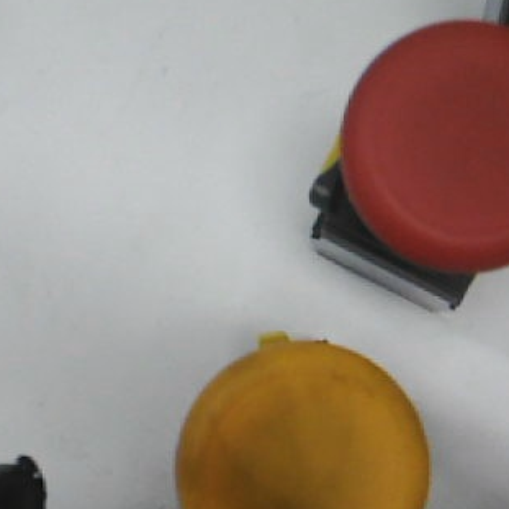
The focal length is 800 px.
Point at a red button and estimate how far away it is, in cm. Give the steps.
Location: (465, 123)
Opposite edges: (465, 22), (465, 270)
Size in pixels = 270 − 22 = 248 px
True size ≈ 3.8 cm
Depth = focal length × true size / size in pixels = 800 × 3.8 / 248 = 12.3 cm
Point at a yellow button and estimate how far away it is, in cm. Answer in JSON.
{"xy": [301, 452], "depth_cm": 11.8}
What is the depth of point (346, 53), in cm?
19.8
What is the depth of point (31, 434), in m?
0.189
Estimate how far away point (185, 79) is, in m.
0.195
